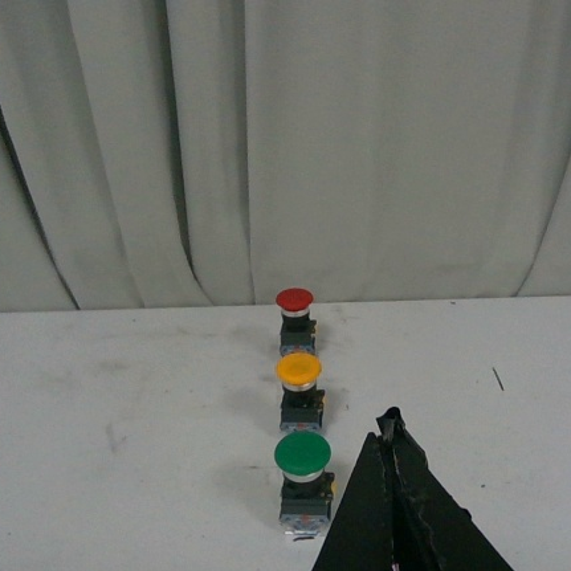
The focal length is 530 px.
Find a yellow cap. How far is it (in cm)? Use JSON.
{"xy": [297, 370], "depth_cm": 42.8}
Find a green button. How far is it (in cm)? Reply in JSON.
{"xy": [302, 453], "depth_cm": 35.2}
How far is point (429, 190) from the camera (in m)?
0.57
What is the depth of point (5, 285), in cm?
63.8
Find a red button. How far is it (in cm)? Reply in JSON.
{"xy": [294, 298], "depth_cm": 53.1}
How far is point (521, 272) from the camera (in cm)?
64.0
